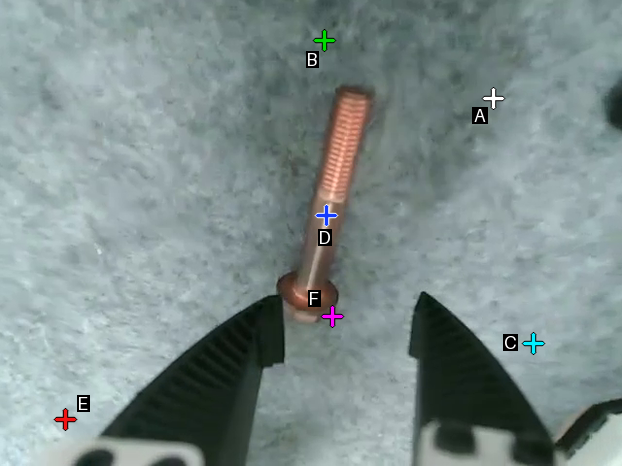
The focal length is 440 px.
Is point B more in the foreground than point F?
Yes
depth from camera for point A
0.116 meters
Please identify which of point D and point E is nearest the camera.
Point D
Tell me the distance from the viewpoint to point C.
0.171 meters
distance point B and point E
0.209 meters
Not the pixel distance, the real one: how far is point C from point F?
0.079 meters
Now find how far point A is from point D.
0.054 meters
